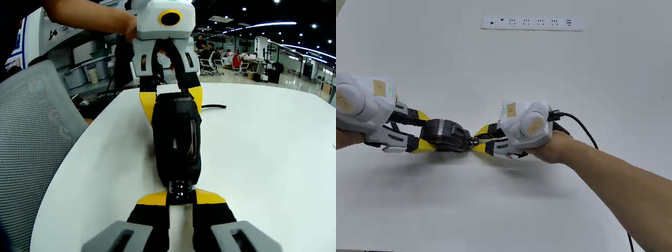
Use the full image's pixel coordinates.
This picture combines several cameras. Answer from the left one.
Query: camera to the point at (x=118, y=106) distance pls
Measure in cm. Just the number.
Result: 36.3
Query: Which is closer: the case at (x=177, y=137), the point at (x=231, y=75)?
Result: case at (x=177, y=137)
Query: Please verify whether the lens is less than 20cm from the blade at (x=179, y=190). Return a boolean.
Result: true
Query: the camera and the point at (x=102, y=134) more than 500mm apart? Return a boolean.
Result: false
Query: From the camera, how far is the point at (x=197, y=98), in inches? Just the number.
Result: 6.9
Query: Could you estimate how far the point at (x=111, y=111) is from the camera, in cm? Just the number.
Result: 33.8
